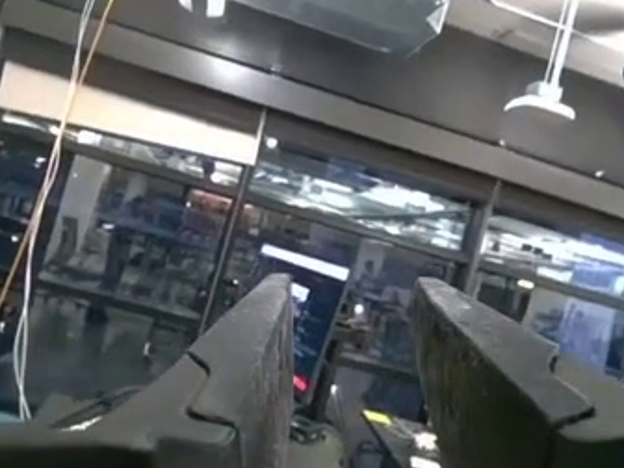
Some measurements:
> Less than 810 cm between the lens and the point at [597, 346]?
yep
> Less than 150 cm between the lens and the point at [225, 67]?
nope
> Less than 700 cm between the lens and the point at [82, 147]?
yep
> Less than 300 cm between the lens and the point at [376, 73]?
nope
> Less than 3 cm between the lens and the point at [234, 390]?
nope
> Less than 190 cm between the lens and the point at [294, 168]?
nope
